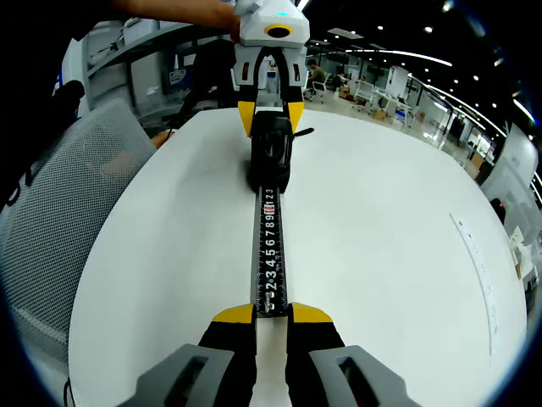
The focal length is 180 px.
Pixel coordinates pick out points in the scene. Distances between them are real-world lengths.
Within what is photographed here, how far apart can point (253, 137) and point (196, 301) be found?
0.571ft

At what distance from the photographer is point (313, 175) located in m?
0.246

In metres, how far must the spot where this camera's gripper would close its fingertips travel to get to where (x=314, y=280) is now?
0.038

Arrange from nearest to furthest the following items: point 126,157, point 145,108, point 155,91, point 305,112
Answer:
point 126,157 < point 305,112 < point 155,91 < point 145,108

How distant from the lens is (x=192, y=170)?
0.798 ft

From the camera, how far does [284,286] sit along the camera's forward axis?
0.130 meters

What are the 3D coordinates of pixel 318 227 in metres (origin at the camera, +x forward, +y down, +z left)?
(0.185, 0.012, -0.046)

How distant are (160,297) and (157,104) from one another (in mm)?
1402

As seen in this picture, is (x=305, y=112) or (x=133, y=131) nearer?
(x=133, y=131)

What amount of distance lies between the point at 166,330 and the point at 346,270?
0.552 ft

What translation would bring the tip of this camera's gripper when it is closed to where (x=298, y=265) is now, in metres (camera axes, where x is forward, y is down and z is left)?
(0.030, -0.018, -0.018)

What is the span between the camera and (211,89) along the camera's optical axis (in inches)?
31.91

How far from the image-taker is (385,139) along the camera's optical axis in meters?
0.410

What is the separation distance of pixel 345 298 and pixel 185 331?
136 mm

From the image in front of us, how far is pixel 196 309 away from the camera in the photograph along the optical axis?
0.121 m

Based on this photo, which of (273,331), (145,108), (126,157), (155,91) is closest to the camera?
(273,331)

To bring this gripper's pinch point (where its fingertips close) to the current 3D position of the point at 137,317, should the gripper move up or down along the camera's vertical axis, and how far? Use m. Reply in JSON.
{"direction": "down", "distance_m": 0.027}

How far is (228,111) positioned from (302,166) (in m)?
0.363

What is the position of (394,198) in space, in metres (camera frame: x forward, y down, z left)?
(0.230, -0.027, -0.184)

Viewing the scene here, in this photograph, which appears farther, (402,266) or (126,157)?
(126,157)

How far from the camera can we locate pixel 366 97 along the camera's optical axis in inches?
131.72

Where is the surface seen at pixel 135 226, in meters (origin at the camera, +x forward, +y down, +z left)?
(0.168, 0.012, 0.166)

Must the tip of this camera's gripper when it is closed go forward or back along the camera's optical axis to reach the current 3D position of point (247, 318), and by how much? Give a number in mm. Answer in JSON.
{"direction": "back", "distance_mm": 43}

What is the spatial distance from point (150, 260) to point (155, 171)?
170 mm

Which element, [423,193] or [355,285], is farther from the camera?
[423,193]

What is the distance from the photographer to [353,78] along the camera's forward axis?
142.63 inches

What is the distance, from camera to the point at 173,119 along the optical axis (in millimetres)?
863
